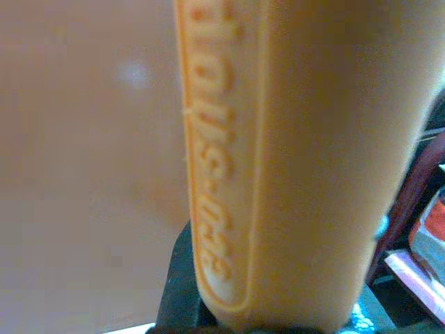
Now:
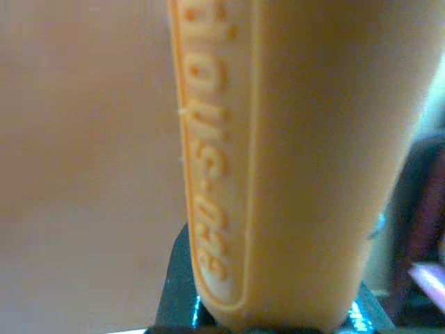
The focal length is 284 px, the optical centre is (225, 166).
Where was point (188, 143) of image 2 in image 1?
moved
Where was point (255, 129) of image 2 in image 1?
moved
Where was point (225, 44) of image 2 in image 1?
moved
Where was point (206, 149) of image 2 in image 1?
moved
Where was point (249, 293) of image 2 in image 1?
moved
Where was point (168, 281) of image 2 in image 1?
on the gripper
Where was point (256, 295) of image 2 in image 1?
moved
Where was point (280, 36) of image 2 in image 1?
moved
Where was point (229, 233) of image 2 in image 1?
moved
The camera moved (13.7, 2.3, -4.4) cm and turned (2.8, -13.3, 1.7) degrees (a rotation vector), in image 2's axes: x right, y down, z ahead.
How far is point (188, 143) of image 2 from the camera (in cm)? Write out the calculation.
Same point in image 1: it moved, so can't triangulate
Estimated depth ≈ 5.9 cm
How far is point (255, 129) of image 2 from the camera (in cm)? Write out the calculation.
Same point in image 1: it moved, so can't triangulate
Estimated depth ≈ 4.6 cm
